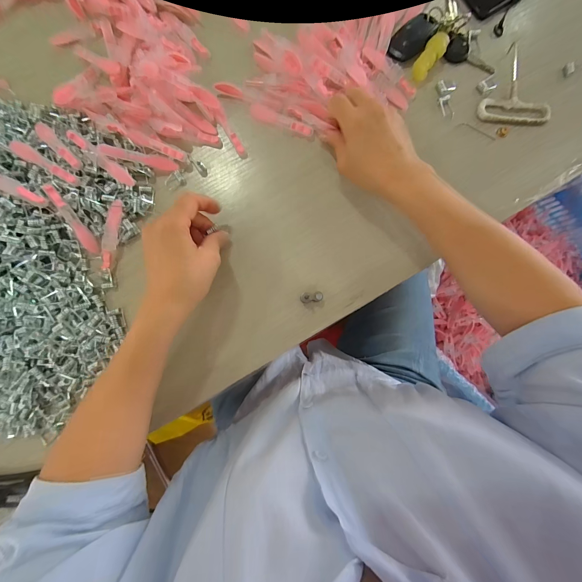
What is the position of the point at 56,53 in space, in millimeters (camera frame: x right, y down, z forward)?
(-279, -283, 347)

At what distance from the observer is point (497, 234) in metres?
0.24

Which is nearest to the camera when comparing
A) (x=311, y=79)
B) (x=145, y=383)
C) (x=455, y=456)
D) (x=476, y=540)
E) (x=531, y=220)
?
(x=476, y=540)

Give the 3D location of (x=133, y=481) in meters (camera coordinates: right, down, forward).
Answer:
(-0.141, 0.171, 0.260)

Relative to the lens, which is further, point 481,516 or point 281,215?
point 281,215

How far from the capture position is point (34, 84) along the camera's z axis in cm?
35.4

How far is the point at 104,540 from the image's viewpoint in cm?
21.7

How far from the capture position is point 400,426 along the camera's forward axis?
0.23 meters

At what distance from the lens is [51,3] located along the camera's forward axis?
1.147ft

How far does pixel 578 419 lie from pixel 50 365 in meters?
0.46

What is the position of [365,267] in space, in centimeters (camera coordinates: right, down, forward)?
(8.6, -2.7, 33.5)

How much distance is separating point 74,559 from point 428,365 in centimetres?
47.1

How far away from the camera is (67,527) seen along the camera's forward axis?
0.705ft

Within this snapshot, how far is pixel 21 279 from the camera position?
300 mm

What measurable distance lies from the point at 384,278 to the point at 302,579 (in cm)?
26.4

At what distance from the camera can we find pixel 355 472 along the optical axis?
22.3 cm

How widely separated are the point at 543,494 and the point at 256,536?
17.2 centimetres

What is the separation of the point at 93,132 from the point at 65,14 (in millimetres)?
156

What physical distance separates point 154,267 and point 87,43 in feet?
1.02

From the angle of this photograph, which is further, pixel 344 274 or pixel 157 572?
pixel 344 274

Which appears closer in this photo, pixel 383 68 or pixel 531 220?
pixel 383 68

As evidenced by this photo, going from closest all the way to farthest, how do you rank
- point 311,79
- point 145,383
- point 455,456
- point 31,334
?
point 455,456 < point 145,383 < point 31,334 < point 311,79

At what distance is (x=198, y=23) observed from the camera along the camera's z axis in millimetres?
353
